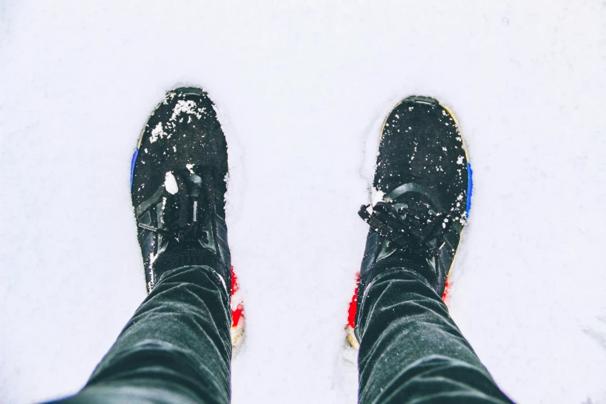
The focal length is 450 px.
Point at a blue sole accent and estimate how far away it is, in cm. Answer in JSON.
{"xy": [470, 188], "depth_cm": 49.9}
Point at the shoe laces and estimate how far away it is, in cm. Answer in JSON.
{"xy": [409, 219], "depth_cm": 45.7}
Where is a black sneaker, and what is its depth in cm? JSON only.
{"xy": [416, 193], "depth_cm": 49.3}
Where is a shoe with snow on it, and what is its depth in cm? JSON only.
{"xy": [182, 190], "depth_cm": 46.0}
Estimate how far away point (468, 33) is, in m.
0.491
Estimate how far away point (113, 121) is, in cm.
50.6
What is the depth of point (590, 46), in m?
0.492
